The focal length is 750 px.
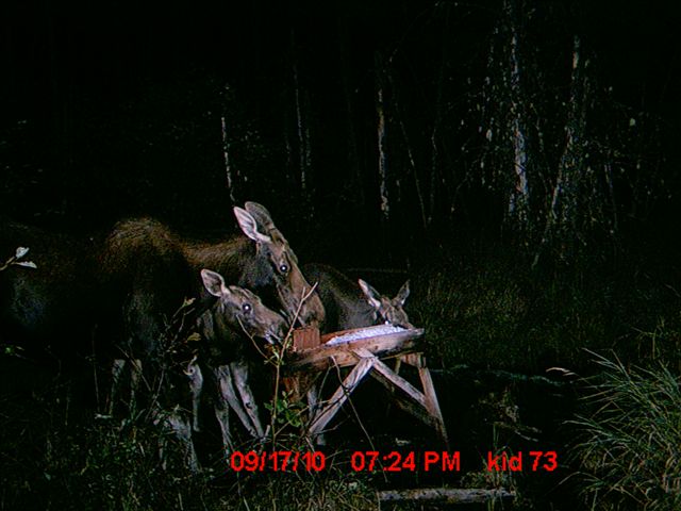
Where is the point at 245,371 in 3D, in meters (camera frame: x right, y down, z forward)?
(-0.91, 1.10, 7.13)

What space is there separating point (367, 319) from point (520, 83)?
3343mm

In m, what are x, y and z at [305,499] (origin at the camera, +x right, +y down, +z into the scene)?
(-0.21, 1.51, 4.64)

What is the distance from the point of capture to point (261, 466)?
4793 mm

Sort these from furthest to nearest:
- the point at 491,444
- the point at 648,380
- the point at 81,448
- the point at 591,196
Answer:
the point at 591,196 > the point at 491,444 > the point at 648,380 > the point at 81,448

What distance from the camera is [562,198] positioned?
8875 mm

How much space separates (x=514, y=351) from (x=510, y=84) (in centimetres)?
314

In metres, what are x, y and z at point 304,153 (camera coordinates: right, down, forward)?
(-0.94, -2.69, 19.81)

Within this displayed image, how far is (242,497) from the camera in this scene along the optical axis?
436 centimetres

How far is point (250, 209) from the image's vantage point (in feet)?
22.1

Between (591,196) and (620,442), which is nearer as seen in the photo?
(620,442)

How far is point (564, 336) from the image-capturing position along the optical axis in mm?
8984

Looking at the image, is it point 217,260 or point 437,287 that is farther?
point 437,287

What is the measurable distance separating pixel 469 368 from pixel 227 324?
3.12 metres

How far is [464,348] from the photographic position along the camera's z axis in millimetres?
9062

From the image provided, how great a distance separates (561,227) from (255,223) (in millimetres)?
4158

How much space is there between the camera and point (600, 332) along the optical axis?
8859 mm

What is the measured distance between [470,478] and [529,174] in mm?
4764

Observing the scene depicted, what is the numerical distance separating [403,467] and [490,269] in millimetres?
5044

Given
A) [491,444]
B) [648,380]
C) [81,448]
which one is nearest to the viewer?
[81,448]

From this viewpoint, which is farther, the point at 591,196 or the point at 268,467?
the point at 591,196

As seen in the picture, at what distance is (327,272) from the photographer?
823 centimetres

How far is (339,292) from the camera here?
803cm
